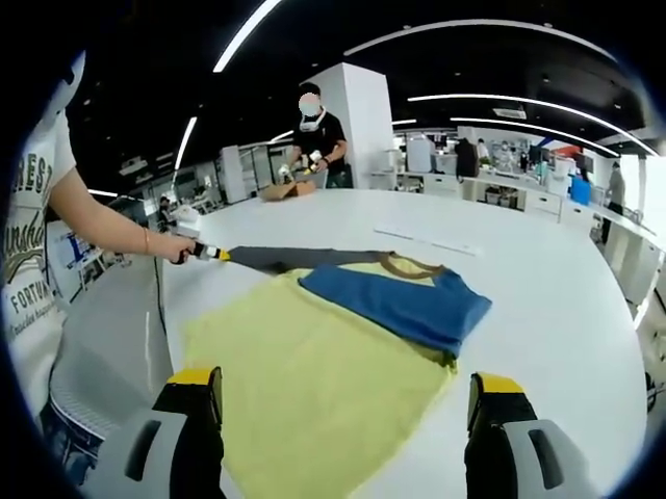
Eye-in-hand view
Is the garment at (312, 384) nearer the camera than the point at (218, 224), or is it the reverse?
The garment at (312, 384).
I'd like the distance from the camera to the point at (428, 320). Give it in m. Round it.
0.27 meters.
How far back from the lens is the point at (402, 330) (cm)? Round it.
27 centimeters.
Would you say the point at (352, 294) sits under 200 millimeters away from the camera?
No.
